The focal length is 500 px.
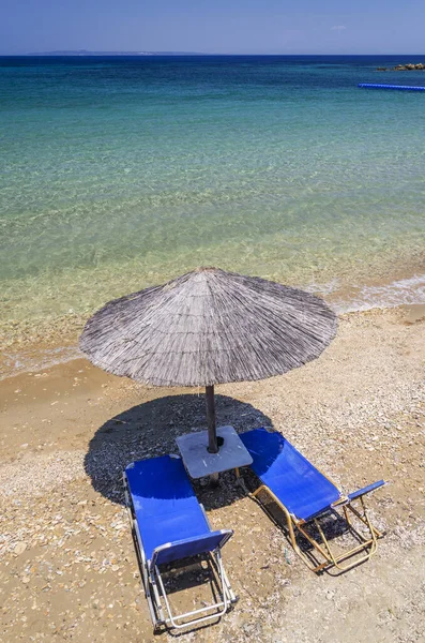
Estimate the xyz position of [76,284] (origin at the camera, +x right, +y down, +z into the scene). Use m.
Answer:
(-3.42, -0.93, 12.44)

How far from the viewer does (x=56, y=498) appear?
6.30 metres

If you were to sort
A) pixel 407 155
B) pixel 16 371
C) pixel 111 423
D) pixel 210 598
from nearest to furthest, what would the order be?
pixel 210 598, pixel 111 423, pixel 16 371, pixel 407 155

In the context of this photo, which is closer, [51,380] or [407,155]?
[51,380]

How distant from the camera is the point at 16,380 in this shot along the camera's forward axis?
910 centimetres

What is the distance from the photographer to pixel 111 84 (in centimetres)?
5988

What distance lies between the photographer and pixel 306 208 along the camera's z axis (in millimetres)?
17469

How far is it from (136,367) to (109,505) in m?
2.02

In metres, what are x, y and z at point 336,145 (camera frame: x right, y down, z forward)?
(6.54, -9.27, 26.08)

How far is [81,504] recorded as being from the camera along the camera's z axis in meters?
6.19

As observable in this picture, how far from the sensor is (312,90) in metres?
52.2

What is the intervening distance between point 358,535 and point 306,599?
1071 mm

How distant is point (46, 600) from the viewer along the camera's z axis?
5.06 meters

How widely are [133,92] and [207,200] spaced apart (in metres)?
36.2

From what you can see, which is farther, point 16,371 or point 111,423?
point 16,371

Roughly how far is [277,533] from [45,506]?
2878 mm

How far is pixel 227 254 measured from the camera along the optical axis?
556 inches

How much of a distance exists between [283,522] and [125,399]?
3.63 meters

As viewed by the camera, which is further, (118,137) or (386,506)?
(118,137)

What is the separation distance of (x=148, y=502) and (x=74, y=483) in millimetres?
1338

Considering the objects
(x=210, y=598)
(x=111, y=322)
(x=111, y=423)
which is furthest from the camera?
(x=111, y=423)

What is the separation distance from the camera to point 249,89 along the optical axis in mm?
52562

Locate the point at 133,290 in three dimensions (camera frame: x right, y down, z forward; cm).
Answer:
(-195, -75, 1220)
